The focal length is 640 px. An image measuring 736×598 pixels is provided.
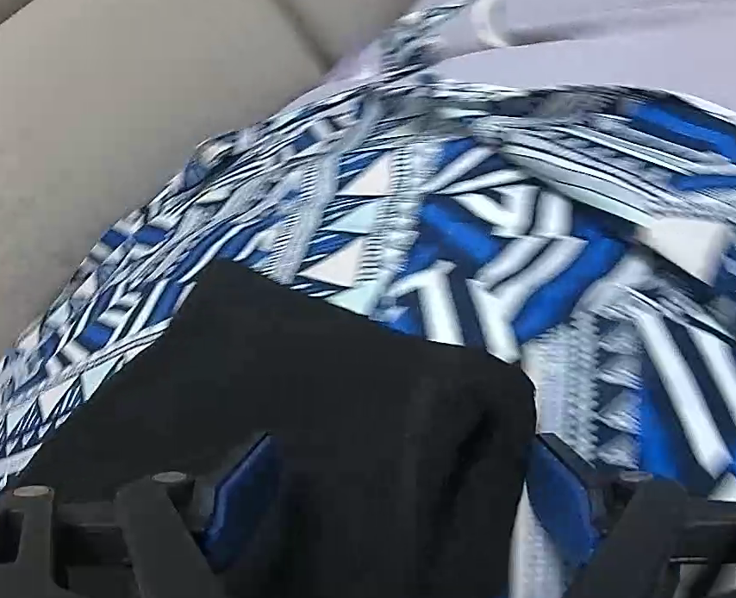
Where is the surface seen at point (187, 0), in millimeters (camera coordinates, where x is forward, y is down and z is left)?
(557, -285, 176)

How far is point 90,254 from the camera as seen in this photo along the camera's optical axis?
49.9 centimetres

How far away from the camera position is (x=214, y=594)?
0.066 metres

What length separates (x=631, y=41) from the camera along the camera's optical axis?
30.6 centimetres

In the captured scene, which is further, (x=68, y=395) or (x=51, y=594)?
(x=68, y=395)

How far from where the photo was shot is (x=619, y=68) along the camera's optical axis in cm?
28.6

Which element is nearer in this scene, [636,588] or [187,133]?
[636,588]

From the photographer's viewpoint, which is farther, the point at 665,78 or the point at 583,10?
the point at 583,10

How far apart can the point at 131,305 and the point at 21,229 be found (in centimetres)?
20.7

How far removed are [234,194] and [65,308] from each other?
172 millimetres

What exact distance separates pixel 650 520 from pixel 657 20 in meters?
0.331

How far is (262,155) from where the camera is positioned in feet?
1.487

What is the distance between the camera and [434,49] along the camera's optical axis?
1.567 feet

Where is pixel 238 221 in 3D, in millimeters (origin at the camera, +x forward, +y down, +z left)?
(355, -43, 73)

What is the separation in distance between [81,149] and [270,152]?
0.616ft

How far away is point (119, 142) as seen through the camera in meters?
0.525

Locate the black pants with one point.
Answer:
(336, 414)

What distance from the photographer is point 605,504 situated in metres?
0.092
